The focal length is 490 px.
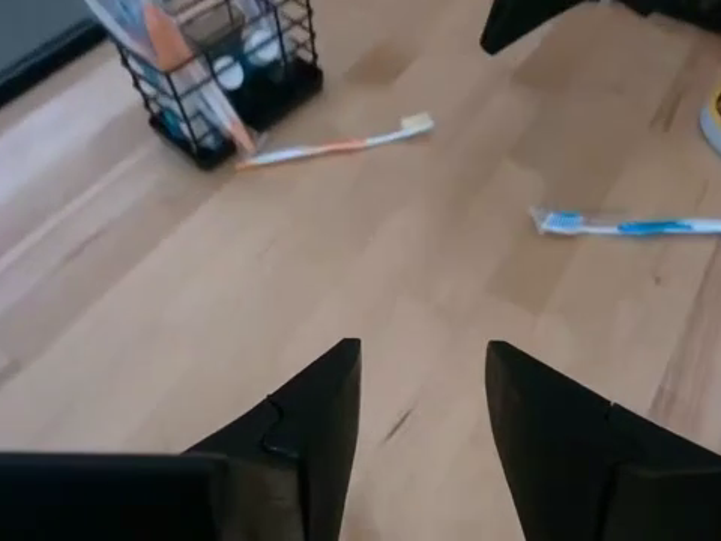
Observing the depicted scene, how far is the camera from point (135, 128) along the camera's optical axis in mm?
463

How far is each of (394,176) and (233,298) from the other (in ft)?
0.570

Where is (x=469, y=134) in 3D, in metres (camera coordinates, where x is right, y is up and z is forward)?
(0.103, 0.128, 0.455)

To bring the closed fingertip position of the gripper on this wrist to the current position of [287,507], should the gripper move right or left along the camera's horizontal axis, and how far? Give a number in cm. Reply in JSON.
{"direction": "left", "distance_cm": 2.2}

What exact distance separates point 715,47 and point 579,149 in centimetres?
24.4

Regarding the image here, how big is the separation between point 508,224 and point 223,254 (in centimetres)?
23.5

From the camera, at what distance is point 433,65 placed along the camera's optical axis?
19.89 inches

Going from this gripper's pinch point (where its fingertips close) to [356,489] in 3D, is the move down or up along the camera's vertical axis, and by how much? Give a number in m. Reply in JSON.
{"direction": "down", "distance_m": 0.118}

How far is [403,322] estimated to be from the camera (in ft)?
1.186

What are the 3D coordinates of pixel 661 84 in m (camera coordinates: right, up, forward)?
(0.312, 0.192, 0.490)

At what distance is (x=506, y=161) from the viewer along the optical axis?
0.439 meters

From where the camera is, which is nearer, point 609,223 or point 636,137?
point 609,223

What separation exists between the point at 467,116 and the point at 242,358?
0.307 meters

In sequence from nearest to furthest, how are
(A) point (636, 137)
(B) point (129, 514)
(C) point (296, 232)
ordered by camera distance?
1. (B) point (129, 514)
2. (C) point (296, 232)
3. (A) point (636, 137)

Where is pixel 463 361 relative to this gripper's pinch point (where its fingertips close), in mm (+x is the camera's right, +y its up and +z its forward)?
(60, -45, 236)

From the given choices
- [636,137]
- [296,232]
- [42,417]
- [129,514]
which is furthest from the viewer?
[636,137]

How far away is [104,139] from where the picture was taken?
456 mm

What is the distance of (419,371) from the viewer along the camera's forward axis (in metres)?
0.342

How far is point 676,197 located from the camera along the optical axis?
0.416 metres

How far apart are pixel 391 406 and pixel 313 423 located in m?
0.275

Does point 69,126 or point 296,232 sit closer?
point 296,232

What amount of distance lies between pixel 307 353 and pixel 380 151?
0.666ft

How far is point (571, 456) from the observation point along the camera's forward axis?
67 millimetres

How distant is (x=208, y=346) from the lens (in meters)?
0.354

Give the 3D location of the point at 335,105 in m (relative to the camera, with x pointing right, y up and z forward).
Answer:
(-0.024, 0.160, 0.477)

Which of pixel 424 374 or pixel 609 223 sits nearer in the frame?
pixel 424 374

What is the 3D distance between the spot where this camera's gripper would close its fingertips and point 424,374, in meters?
0.240
